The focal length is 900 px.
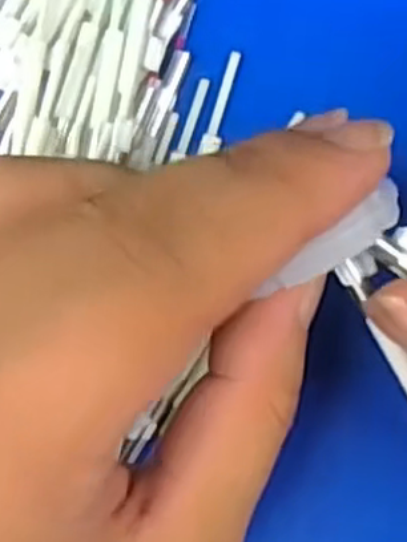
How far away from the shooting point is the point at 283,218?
5.63 inches

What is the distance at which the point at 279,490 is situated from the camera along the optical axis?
0.819 feet

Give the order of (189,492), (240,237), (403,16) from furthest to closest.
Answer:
1. (403,16)
2. (189,492)
3. (240,237)

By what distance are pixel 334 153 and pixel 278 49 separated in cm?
10.5

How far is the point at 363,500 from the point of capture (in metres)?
0.250

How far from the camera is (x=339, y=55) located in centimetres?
25.3

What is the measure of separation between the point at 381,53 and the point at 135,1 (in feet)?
0.230

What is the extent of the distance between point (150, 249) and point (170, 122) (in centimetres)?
11.2

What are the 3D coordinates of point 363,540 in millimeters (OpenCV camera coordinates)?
(45, 76, 249)

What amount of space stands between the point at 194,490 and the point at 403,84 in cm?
14.2

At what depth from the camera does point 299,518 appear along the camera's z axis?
0.249 metres

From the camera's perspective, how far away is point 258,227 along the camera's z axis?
0.140 metres

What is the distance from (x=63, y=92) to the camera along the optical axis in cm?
23.3

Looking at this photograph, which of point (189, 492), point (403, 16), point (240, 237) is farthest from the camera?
point (403, 16)

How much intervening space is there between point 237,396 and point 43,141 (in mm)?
98

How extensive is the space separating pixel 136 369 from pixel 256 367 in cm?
3.6

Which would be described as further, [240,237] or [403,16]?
[403,16]

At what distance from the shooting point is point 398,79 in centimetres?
25.4

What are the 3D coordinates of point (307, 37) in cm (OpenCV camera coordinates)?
(2.8, -6.3, 25.1)

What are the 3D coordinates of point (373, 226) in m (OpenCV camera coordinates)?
(0.030, -0.008, 0.161)

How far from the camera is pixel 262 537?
9.76 inches
